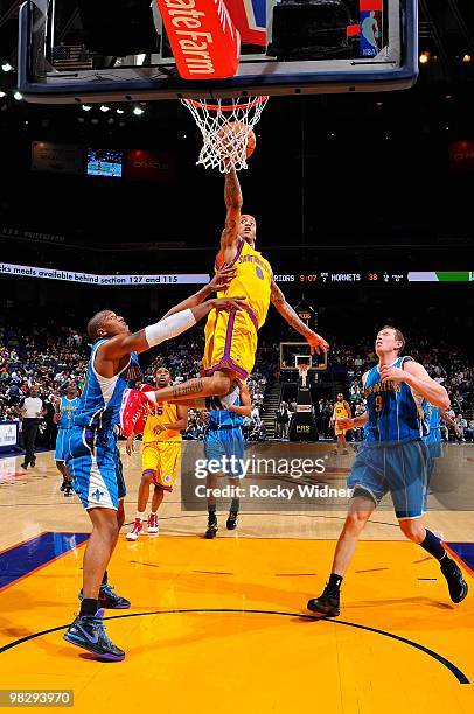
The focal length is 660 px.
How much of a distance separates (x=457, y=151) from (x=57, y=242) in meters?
16.9

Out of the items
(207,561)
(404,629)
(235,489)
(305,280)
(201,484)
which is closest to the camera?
(404,629)

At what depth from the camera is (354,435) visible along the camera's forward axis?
794 inches

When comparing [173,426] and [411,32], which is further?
[173,426]

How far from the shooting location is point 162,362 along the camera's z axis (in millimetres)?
26000

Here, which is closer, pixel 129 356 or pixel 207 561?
pixel 129 356

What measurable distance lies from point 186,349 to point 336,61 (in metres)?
24.0

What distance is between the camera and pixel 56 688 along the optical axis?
3.11m

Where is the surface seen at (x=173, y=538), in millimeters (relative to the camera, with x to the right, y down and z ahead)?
(-658, 1879, 6844)

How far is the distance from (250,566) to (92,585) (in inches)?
87.1

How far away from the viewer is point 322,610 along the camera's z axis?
13.9ft

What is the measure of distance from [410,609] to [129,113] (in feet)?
81.0

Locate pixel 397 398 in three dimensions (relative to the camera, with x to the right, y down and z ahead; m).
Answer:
(1.12, 0.29, 4.61)

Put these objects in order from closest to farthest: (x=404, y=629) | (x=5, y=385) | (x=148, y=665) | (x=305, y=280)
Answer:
(x=148, y=665)
(x=404, y=629)
(x=5, y=385)
(x=305, y=280)

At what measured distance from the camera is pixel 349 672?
10.9 ft

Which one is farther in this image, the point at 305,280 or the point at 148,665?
the point at 305,280

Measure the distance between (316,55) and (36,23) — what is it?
1927 mm

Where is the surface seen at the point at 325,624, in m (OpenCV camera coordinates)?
(0.55, 1.68, 4.16)

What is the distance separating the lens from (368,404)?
187 inches

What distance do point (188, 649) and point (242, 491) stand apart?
7139 mm

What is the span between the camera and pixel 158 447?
6.90 meters

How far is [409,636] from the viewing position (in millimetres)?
3928

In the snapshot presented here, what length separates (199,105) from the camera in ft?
16.2
